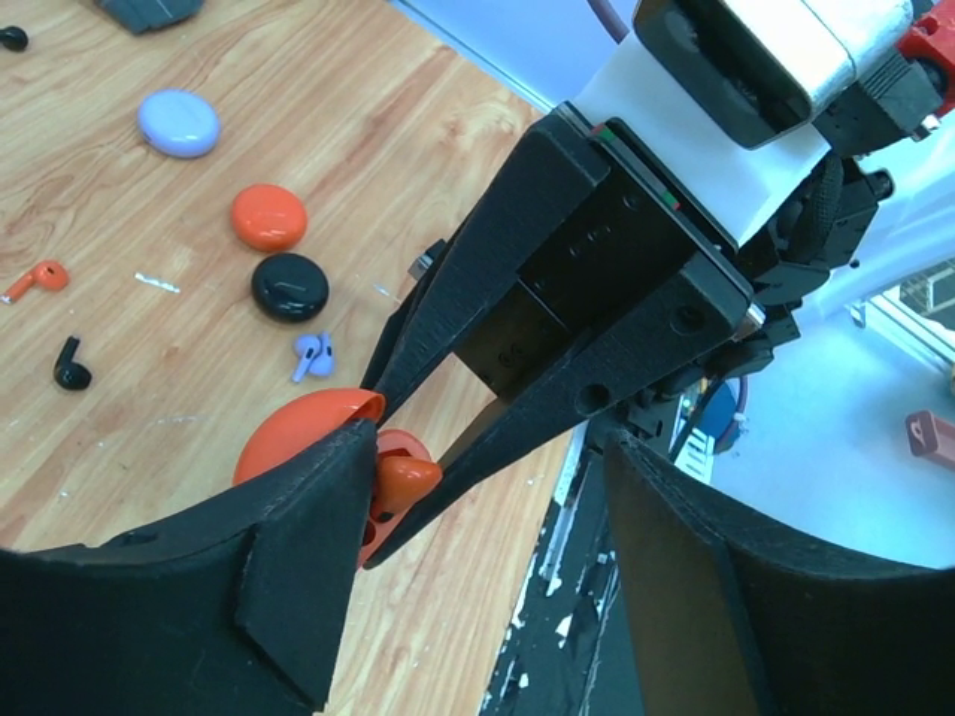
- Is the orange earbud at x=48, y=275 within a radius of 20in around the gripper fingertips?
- Yes.
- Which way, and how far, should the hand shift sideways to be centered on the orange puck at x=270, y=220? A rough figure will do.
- Left 6in.
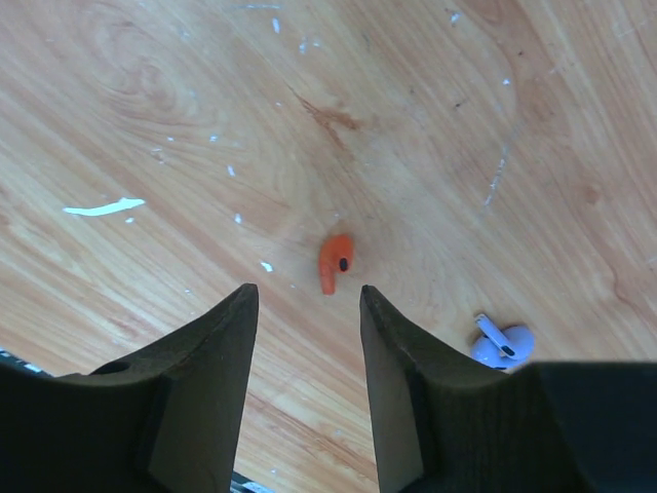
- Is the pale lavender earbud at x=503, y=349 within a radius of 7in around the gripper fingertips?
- Yes.
